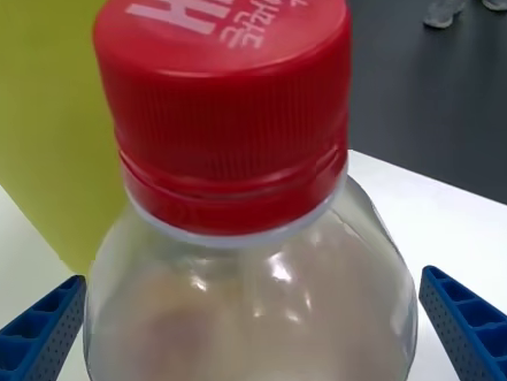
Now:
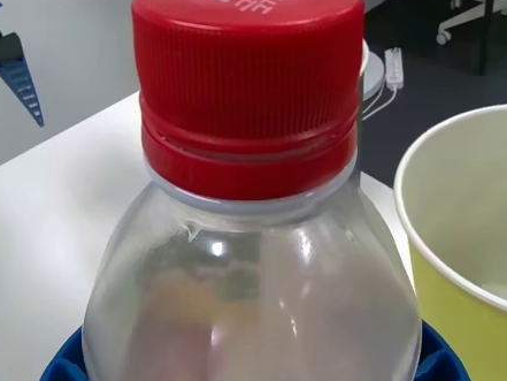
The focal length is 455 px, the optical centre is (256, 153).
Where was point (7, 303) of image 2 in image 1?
out of view
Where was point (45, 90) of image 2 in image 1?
out of view
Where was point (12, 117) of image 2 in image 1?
out of view
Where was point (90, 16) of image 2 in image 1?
out of view
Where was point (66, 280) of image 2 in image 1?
out of view
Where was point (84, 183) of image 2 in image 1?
out of view
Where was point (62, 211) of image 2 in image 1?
out of view
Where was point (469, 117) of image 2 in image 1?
out of view
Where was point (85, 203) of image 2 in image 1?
out of view
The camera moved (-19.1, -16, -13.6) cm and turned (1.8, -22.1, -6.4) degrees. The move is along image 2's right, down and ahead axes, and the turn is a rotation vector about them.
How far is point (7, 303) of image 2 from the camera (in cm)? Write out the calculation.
Same point in image 1: out of view, so can't triangulate
Depth by eye ≈ 63.2 cm
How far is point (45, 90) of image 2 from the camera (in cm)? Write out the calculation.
Same point in image 1: out of view, so can't triangulate
Depth by eye ≈ 171.4 cm
